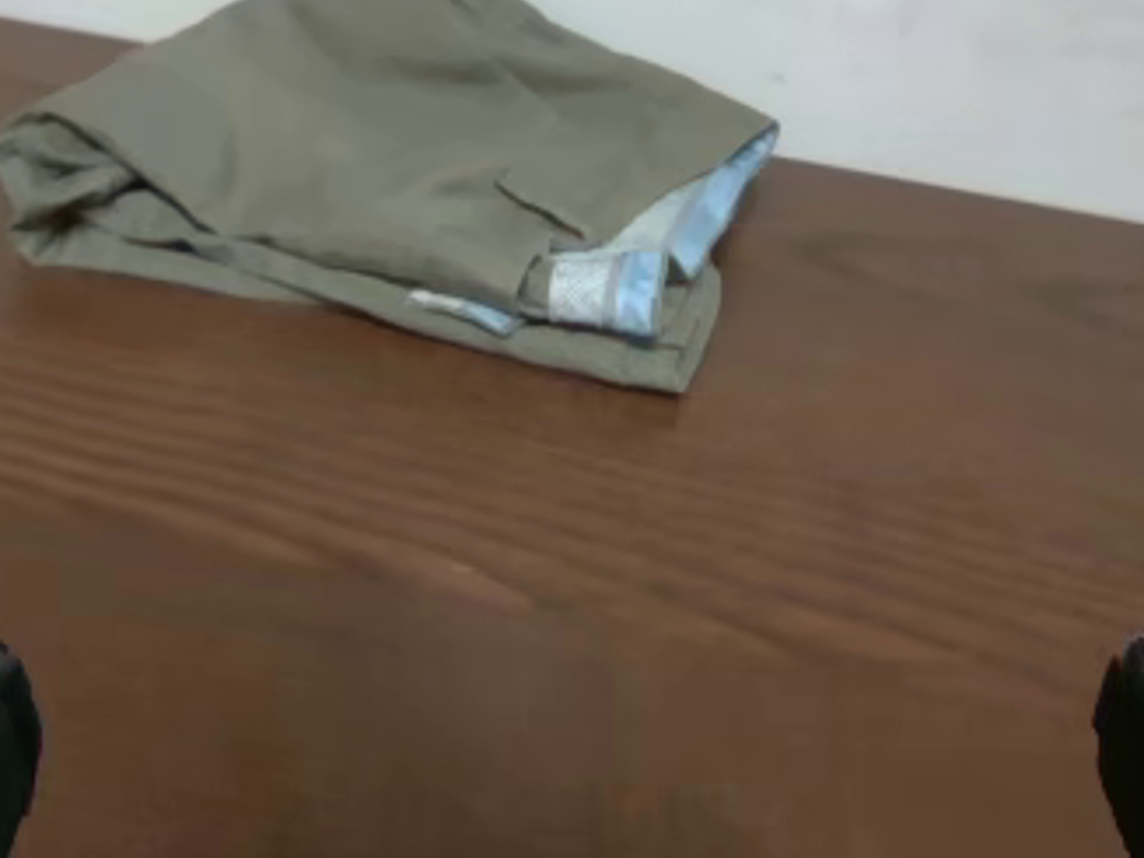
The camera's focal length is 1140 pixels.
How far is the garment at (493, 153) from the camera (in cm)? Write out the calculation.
Real size ~ 26.1 cm
Opposite edges: (104, 73), (735, 204)
Size in pixels = sqrt((735 - 104)**2 + (204 - 73)**2) = 644 px
Distance = focal length * real size / size in pixels = 1140 * 26.1 / 644 = 46.2 cm
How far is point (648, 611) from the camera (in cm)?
32.6
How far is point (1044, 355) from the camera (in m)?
0.474
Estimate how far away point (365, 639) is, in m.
0.304
